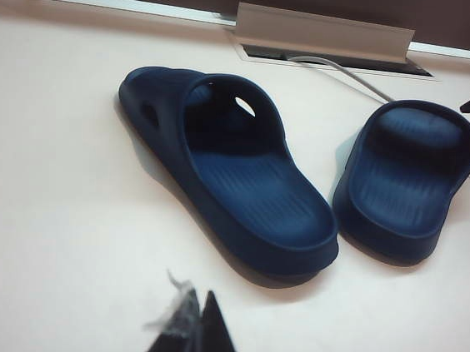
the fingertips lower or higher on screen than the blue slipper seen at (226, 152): lower
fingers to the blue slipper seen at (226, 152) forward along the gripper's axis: 22.6 centimeters
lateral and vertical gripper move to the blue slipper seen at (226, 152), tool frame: left 0.2 centimeters; down 8.1 centimeters
